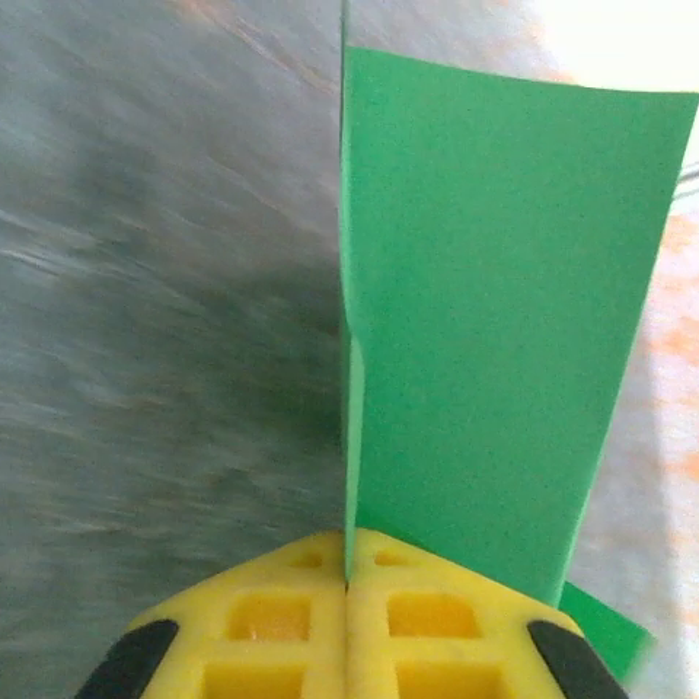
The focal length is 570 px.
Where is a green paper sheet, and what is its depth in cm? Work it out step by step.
Pixel: (506, 200)
Endpoints: (346, 311), (628, 350)
Span in pixels = √((628 - 346)² + (350 - 311)²) = 285 px
True span ≈ 5.2 cm
Depth = focal length · true span / span in pixels = 570 · 5.2 / 285 = 10.4 cm
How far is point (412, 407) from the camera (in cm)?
10.6
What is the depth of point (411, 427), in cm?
10.5
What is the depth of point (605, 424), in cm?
10.3
